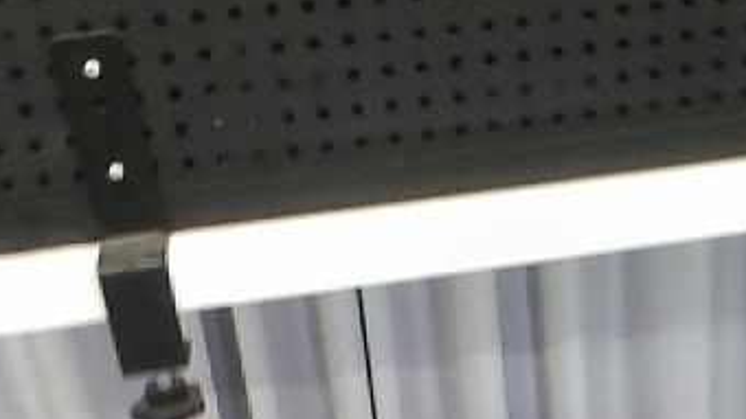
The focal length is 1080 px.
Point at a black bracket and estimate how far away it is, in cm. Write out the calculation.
Location: (88, 64)
Edge pixels: (104, 234), (166, 220)
Span in pixels = √((166 − 104)² + (234 − 220)²) = 64 px
Physical span ≈ 2.9 cm
Depth = focal length × physical span ÷ span in pixels = 1080 × 2.9 ÷ 64 = 48.9 cm
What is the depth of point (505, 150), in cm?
53.0
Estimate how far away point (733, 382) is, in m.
1.477
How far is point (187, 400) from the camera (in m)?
0.534
